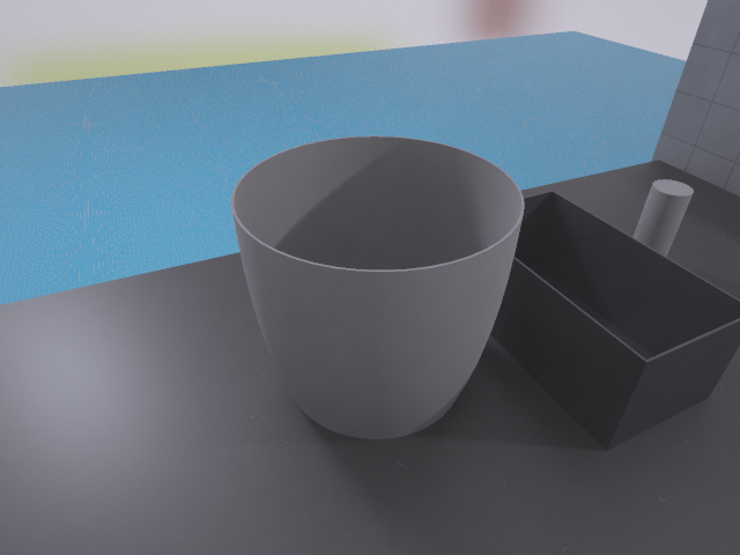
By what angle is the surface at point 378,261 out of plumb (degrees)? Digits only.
10

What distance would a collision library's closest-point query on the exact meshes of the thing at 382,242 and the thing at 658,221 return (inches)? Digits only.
8

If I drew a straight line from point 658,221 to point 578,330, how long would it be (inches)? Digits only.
8

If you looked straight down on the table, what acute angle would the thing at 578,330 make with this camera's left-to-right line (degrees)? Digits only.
64

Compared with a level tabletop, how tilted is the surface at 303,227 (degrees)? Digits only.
85

